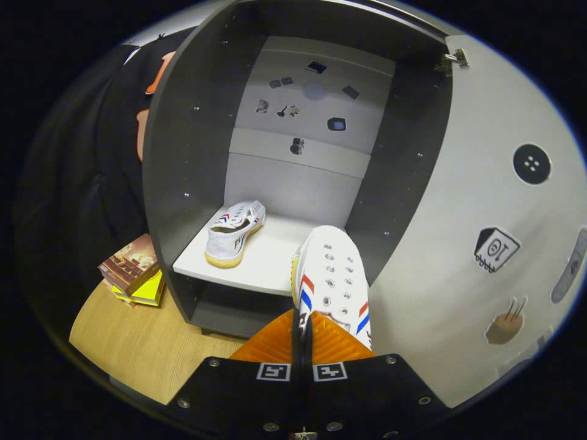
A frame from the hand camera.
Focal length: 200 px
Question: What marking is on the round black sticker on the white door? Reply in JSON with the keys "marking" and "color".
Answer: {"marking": "four dots, like the holes of a button", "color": "white"}

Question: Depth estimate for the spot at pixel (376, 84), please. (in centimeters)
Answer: That's 35.0 cm.

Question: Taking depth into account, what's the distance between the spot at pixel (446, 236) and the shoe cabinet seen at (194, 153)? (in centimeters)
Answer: Around 38.2 cm, point to point.

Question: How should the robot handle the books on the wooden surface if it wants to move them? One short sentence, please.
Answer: Grip the stack firmly by its sides and keep it level so the top book doesn't slide off.

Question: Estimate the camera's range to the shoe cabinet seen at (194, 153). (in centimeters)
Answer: About 28.7 cm.

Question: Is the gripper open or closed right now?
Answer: Closed, holding a shoe

